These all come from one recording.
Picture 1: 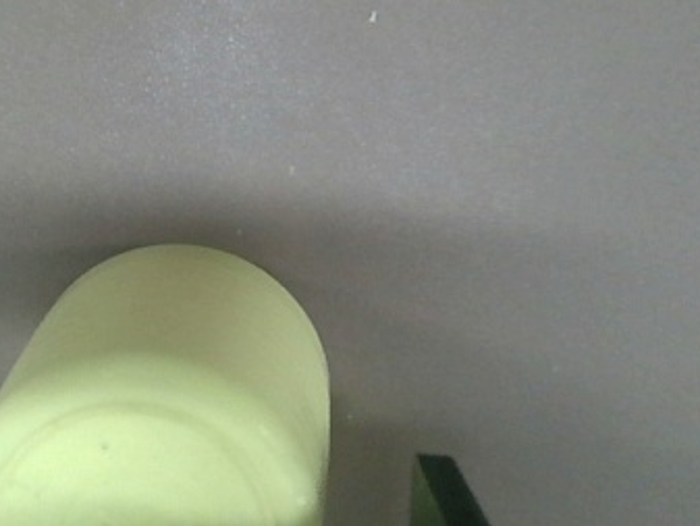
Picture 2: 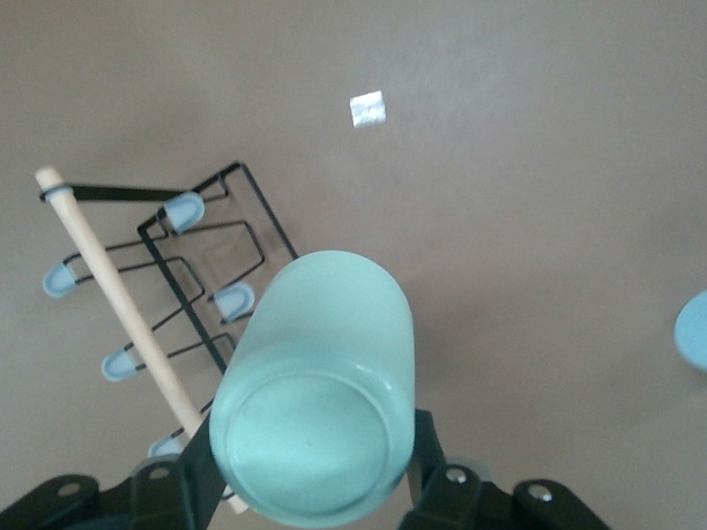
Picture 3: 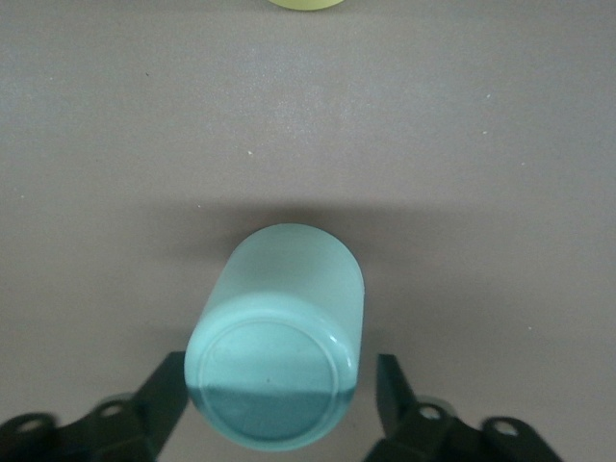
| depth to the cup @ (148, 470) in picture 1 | 4.6 inches. |
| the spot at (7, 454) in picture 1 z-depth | 4.6 inches. |
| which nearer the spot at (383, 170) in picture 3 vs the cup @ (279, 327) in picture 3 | The cup @ (279, 327) in picture 3. |
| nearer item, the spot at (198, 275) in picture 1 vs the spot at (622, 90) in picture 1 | The spot at (198, 275) in picture 1. |
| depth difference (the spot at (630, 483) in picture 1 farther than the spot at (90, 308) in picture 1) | 2.6 inches. |
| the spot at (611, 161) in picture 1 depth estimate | 8.2 inches. |
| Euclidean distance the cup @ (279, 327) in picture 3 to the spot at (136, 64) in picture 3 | 5.8 inches. |
